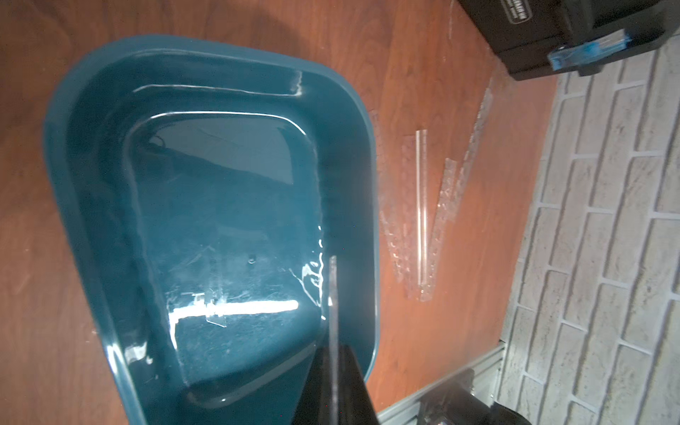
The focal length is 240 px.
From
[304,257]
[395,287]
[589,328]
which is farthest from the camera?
[589,328]

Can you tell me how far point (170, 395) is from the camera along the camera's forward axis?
16.9cm

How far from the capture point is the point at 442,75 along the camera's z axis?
0.319 metres

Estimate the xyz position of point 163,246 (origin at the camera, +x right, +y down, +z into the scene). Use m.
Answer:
(-0.114, 0.018, 0.159)

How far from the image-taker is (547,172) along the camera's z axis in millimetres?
621

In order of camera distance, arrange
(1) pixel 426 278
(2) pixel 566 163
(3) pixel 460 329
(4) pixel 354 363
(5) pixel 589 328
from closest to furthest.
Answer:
(4) pixel 354 363 < (1) pixel 426 278 < (3) pixel 460 329 < (5) pixel 589 328 < (2) pixel 566 163

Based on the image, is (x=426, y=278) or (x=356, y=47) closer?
(x=356, y=47)

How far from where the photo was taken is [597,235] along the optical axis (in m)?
0.538

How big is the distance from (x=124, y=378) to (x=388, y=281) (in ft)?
0.871

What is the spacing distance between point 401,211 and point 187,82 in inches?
9.93

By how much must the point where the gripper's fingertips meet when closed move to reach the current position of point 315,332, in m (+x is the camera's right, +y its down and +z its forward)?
(-0.020, 0.059, 0.149)

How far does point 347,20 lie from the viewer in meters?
0.222

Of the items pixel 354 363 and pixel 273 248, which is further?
pixel 273 248

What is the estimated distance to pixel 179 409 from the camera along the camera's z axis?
17.4 cm

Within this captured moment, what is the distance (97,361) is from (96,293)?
9.3 centimetres

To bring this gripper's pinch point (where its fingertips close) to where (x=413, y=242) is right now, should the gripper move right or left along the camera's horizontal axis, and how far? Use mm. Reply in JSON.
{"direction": "right", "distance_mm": 110}

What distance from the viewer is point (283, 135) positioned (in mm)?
197

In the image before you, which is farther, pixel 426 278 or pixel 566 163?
pixel 566 163

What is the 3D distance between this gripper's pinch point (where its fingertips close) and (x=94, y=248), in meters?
0.107

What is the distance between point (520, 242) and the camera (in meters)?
0.615

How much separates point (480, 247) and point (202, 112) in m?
0.510

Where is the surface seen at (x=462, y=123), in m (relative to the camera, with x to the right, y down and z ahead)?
(0.197, -0.137, 0.366)

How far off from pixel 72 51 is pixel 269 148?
0.112 m

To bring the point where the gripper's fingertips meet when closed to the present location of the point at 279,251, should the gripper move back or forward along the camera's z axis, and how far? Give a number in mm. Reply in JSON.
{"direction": "forward", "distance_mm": 116}

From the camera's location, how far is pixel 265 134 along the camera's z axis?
0.617 ft

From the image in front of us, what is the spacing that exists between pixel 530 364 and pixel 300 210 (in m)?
0.760

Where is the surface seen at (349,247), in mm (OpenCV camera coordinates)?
(13, 24, 212)
